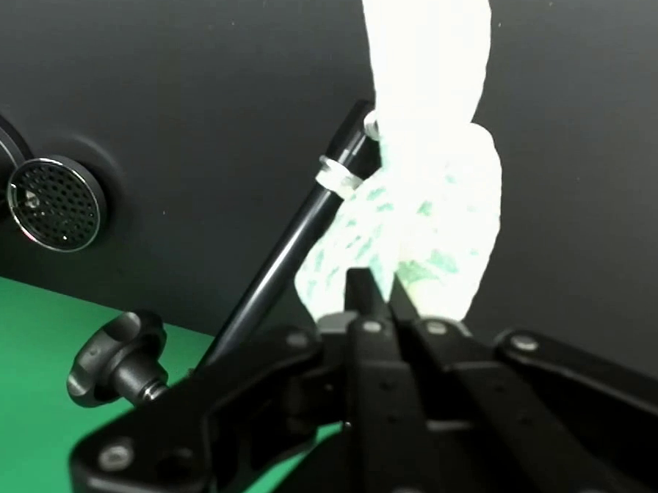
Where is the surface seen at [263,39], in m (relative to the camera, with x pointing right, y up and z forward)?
(-0.052, 0.164, 0.421)

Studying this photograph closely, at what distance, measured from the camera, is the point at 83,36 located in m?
0.430

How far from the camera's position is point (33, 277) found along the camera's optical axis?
0.543 meters

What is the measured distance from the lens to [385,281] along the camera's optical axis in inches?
6.27

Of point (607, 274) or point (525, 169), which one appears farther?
point (607, 274)

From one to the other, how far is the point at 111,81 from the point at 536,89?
34.3 cm

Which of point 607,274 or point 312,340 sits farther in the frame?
point 607,274

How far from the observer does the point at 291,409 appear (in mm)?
123

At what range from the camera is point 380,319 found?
0.135 m

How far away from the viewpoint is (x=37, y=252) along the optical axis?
1.730ft

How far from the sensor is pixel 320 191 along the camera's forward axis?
30.3 cm

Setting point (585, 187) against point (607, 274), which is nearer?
point (585, 187)

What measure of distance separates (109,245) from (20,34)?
0.664ft

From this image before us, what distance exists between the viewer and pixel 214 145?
1.517ft

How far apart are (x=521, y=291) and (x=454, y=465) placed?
17.22 inches

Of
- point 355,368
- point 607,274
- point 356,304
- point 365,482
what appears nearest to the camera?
point 365,482

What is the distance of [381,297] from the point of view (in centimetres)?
15.0

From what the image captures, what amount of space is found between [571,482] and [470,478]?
0.051 ft

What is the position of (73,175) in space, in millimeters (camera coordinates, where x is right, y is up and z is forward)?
(-224, 62, 452)

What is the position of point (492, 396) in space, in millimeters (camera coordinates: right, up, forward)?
(29, -27, 99)

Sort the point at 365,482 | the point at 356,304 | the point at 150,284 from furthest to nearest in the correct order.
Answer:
the point at 150,284, the point at 356,304, the point at 365,482

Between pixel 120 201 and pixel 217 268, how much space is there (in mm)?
112
